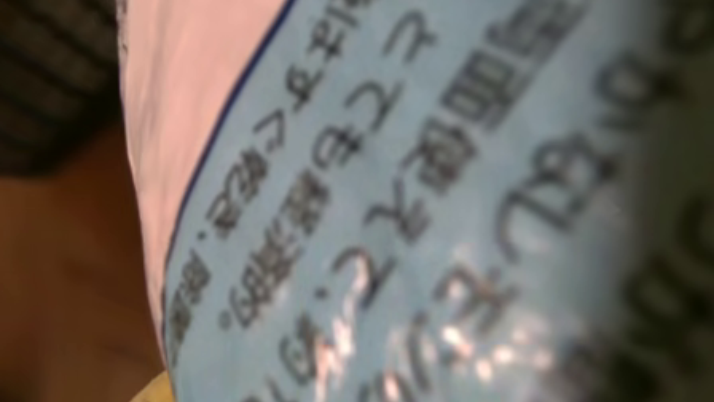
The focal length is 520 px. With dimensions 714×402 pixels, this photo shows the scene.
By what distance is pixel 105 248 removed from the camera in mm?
433

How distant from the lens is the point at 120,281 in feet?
1.354

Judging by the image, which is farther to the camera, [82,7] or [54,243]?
[54,243]

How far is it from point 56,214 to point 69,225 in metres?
0.026

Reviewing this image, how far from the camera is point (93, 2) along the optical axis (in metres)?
0.398

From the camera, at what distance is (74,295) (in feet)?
1.391

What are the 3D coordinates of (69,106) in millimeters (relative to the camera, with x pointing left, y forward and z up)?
(263, 447, 88)

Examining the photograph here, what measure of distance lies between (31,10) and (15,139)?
124mm

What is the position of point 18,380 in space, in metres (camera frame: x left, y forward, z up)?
(0.295, 0.410, -0.156)

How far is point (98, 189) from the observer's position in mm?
464

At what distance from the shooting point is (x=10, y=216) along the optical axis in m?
0.495

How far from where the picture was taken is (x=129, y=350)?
383 millimetres

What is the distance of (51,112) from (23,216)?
125 millimetres

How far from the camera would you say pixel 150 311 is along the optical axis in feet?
1.281

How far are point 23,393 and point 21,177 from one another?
0.203 meters

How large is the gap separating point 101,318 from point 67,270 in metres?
0.069

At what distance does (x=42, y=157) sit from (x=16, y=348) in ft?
0.593

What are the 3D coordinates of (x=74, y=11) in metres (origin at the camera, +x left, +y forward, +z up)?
(0.226, 0.393, 0.152)

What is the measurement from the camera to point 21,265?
46.2cm
